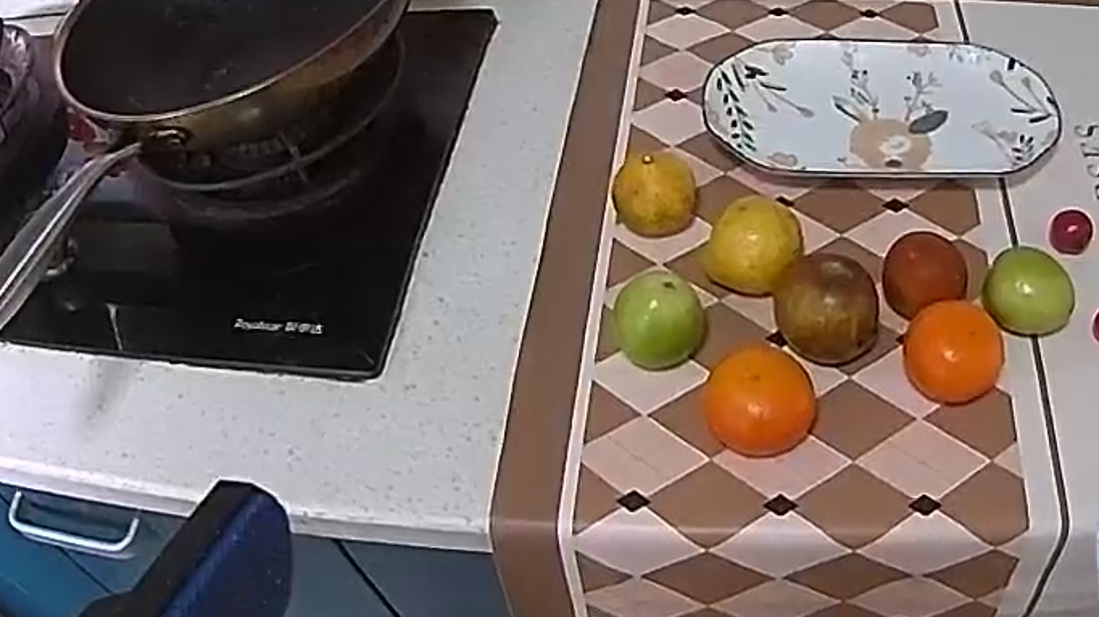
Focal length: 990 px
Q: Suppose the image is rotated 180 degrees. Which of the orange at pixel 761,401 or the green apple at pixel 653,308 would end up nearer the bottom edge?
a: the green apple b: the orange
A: a
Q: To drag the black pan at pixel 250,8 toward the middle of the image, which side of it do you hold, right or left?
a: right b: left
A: a
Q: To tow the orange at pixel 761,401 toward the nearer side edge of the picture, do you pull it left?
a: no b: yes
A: a
